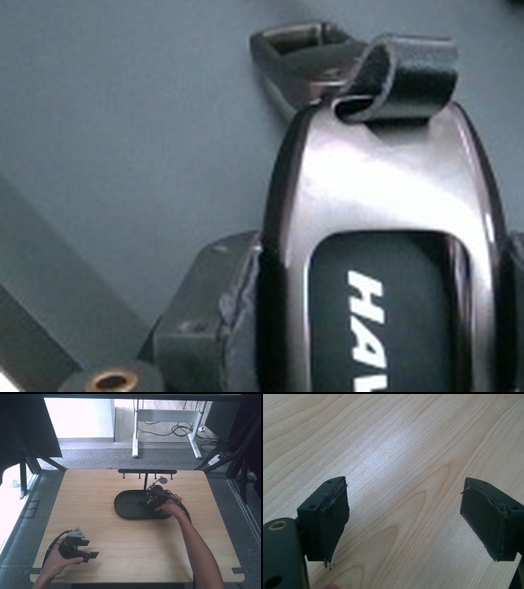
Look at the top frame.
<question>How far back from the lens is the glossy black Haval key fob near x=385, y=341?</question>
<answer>approximately 3.4 inches</answer>
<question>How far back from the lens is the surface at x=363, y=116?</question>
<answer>approximately 3.7 inches</answer>
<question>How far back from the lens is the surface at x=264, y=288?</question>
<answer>approximately 3.7 inches</answer>
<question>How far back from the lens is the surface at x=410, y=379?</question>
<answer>approximately 3.3 inches</answer>
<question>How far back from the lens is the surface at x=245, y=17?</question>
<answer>approximately 6.1 inches</answer>
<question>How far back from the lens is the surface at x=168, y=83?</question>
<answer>approximately 6.0 inches</answer>
